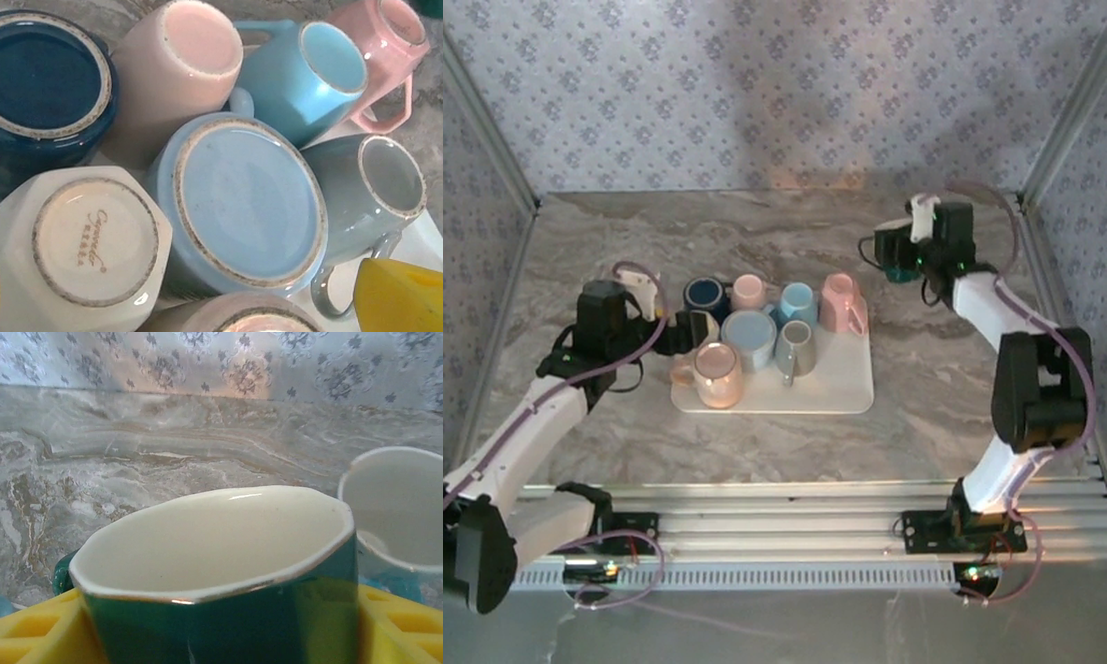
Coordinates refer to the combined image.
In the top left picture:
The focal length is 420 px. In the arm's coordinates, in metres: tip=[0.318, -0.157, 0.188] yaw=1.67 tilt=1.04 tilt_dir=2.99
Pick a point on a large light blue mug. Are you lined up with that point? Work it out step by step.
Large light blue mug: pixel (251, 197)
Going straight down, the gripper lands at: (106, 314)
Error right in the picture ≈ 0.079 m
Error up in the picture ≈ 0.063 m
Picture right, in the arm's axes = (cos(yaw), sin(yaw)) = (cos(1.67), sin(1.67)) = (-0.099, 0.995)
Picture up, in the arm's axes = (-sin(yaw), cos(yaw)) = (-0.995, -0.099)
Move = error right · picture right + error up · picture up = 0.079 · (-0.099, 0.995) + 0.063 · (-0.995, -0.099) = (-0.071, 0.072) m
Target = tip + move = (0.318, -0.157) + (-0.071, 0.072) = (0.247, -0.085) m
Distance to move = √((-0.071)² + 0.072²) = 0.101 m
Lined up (within 0.02 m)? 0.101 ≥ 0.02, so no
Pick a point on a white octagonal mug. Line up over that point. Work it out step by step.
White octagonal mug: pixel (83, 241)
Going straight down, the gripper lands at: (106, 314)
Error right in the picture ≈ -0.011 m
Error up in the picture ≈ 0.023 m
Picture right, in the arm's axes = (cos(yaw), sin(yaw)) = (cos(1.67), sin(1.67)) = (-0.099, 0.995)
Picture up, in the arm's axes = (-sin(yaw), cos(yaw)) = (-0.995, -0.099)
Move = error right · picture right + error up · picture up = -0.011 · (-0.099, 0.995) + 0.023 · (-0.995, -0.099) = (-0.022, -0.013) m
Target = tip + move = (0.318, -0.157) + (-0.022, -0.013) = (0.296, -0.170) m
Distance to move = √((-0.022)² + (-0.013)²) = 0.026 m
Already lined up (within 0.02 m)? 0.026 ≥ 0.02, so no
